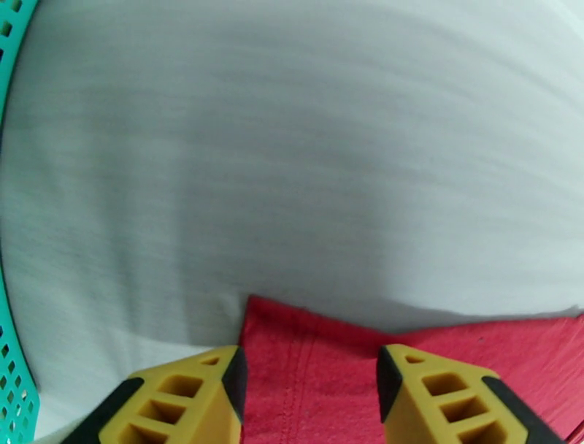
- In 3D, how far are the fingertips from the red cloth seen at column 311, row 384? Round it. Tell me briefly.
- Looks like 2 centimeters.
